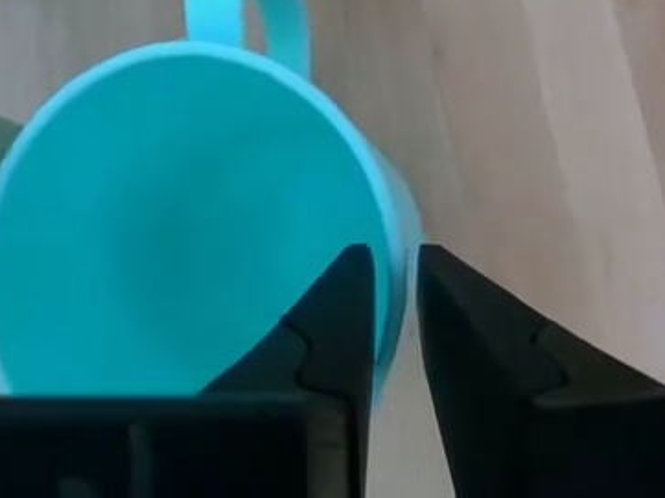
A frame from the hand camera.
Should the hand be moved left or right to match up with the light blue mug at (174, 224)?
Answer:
left
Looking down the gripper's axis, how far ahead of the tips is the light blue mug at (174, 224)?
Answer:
approximately 3.9 cm
